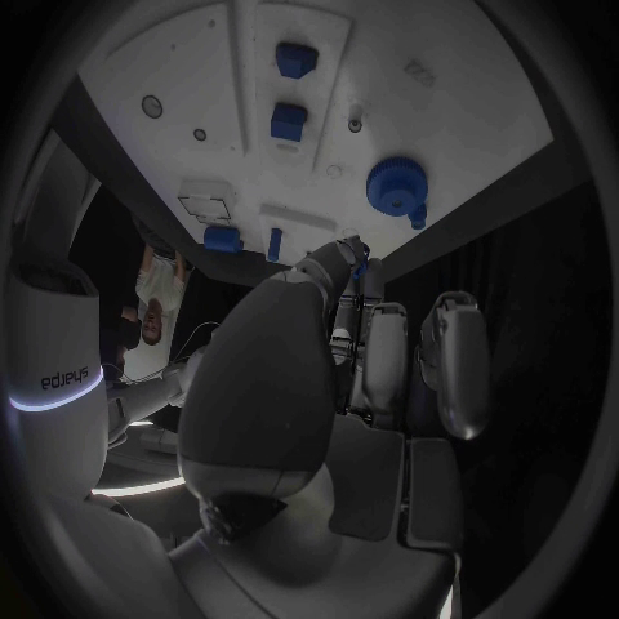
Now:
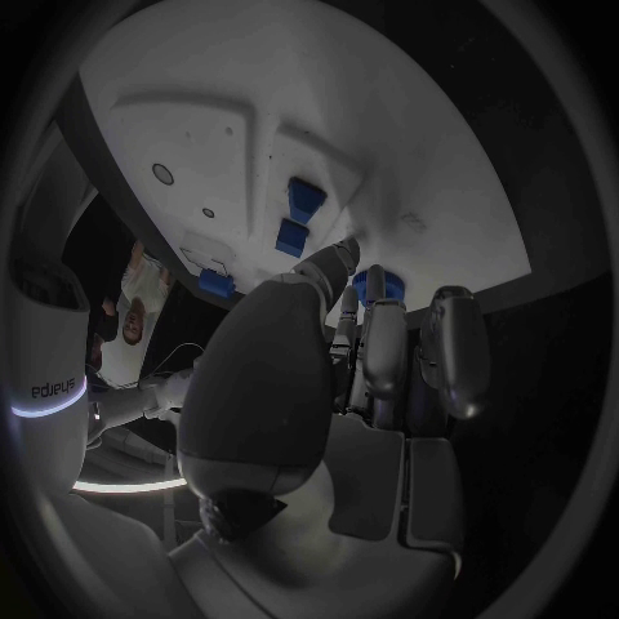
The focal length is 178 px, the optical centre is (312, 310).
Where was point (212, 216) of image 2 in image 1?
[204, 137]
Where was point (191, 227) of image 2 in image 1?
[187, 171]
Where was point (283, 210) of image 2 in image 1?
[274, 92]
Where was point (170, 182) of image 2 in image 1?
[160, 113]
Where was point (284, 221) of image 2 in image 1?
[277, 105]
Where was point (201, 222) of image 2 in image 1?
[195, 155]
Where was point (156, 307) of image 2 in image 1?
[174, 305]
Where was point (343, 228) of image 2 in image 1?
[345, 102]
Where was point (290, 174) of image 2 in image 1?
[276, 42]
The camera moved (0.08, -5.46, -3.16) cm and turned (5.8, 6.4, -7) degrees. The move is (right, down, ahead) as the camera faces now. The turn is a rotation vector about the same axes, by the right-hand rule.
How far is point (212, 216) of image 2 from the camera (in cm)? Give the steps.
Match in image 1: (204, 137)
Lens distortion: too large to triangulate
Estimated depth: about 14.9 cm
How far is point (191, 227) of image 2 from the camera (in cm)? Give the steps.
Match in image 1: (187, 171)
Lens distortion: too large to triangulate
Estimated depth: about 18.8 cm
